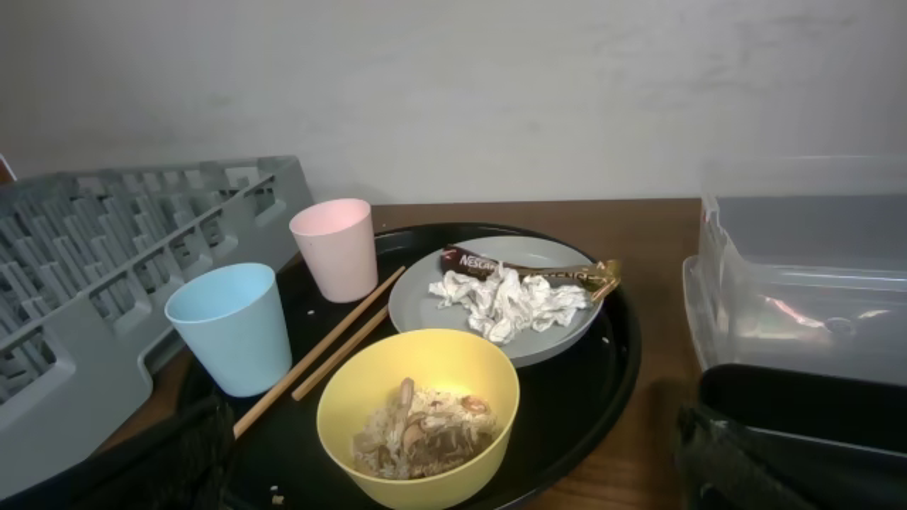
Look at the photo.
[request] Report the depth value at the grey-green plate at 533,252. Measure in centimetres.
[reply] 46.5 centimetres
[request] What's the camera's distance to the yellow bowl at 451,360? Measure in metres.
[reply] 0.323 metres
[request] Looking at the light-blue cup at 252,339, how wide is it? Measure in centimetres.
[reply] 7.0 centimetres
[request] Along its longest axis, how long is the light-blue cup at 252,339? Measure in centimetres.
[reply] 10.2 centimetres
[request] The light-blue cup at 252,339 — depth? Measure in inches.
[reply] 12.8 inches
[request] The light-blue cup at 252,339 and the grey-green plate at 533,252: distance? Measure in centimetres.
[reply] 27.1 centimetres
